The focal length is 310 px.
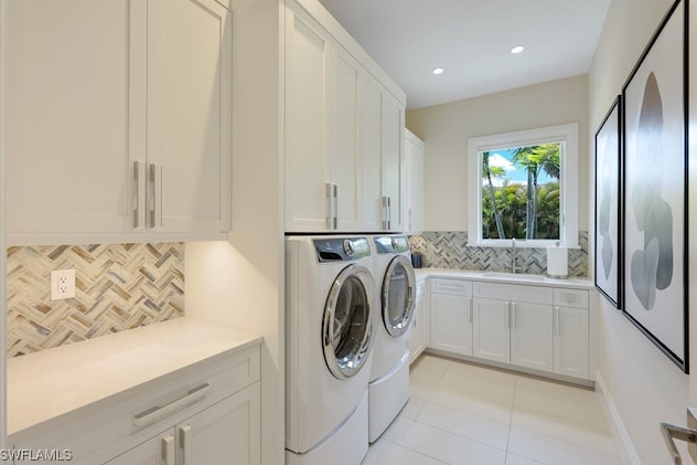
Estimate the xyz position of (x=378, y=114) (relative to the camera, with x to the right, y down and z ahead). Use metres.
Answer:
(0.21, -0.83, 2.22)

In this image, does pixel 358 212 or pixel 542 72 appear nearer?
pixel 358 212

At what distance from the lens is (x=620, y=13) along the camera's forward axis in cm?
188

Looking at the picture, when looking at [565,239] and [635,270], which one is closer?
[635,270]

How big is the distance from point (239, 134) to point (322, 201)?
1.70 feet

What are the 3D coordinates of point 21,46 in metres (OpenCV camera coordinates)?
(-0.95, -0.54, 0.91)

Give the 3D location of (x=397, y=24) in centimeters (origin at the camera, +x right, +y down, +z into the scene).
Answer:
(36, -154, 233)

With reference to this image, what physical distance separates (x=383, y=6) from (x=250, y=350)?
7.50ft

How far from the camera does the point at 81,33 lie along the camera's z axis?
1.03 meters

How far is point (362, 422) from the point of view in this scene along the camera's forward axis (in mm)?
1817

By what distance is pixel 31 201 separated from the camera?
3.06 ft

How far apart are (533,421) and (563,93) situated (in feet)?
9.95

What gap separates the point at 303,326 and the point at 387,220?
117 centimetres

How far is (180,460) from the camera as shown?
1101mm

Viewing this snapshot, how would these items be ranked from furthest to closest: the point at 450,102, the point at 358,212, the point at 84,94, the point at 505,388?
the point at 450,102
the point at 505,388
the point at 358,212
the point at 84,94

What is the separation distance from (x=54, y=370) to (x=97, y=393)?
321 millimetres

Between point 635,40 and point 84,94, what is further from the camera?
point 635,40

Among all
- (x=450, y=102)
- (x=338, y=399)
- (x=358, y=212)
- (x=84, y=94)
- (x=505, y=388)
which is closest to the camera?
(x=84, y=94)

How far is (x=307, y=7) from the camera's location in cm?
150

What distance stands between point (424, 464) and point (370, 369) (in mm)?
626

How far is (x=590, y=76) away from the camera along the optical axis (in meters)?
2.90

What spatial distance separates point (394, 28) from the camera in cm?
237

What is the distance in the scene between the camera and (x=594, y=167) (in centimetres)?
249
